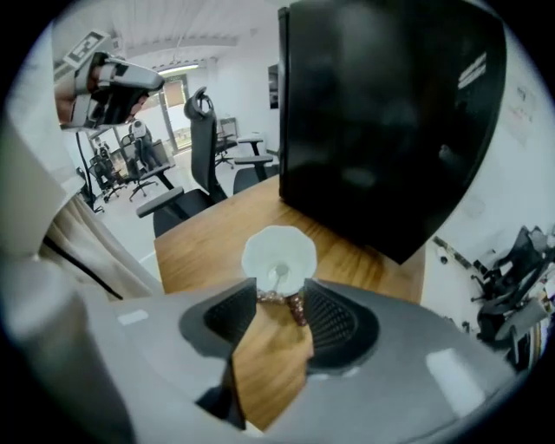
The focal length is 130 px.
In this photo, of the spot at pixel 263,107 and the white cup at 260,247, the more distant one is the spot at pixel 263,107.
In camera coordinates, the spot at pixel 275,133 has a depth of 94.2 inches.
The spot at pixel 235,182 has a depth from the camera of 43.1 inches.
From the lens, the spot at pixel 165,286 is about 8.2 inches away.
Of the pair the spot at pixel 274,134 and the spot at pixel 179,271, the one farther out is the spot at pixel 274,134.
